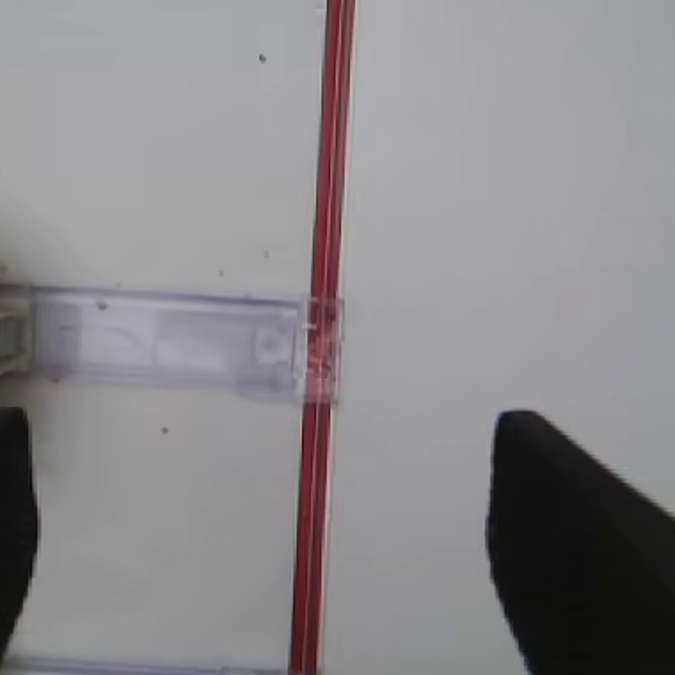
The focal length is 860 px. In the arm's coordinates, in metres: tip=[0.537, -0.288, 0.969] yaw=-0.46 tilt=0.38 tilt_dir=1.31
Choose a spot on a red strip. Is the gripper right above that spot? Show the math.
Red strip: pixel (304, 549)
Going straight down, the gripper lands at: (301, 325)
Gap right in the image: about 0.001 m
Gap up in the image: about -0.084 m
Image right, in the arm's axes = (cos(yaw), sin(yaw)) = (cos(-0.46), sin(-0.46)) = (0.896, -0.444)
Image up, in the arm's axes = (-sin(yaw), cos(yaw)) = (0.444, 0.896)
Move = gap right * image right + gap up * image up = 0.001 * (0.896, -0.444) + (-0.084) * (0.444, 0.896) = (-0.036, -0.076) m
Target = tip + move = (0.537, -0.288) + (-0.036, -0.076) = (0.501, -0.364) m
Distance to move = sqrt((-0.036)^2 + (-0.076)^2) = 0.084 m
Lined up (within 0.02 m)? 0.084 >= 0.02, so no
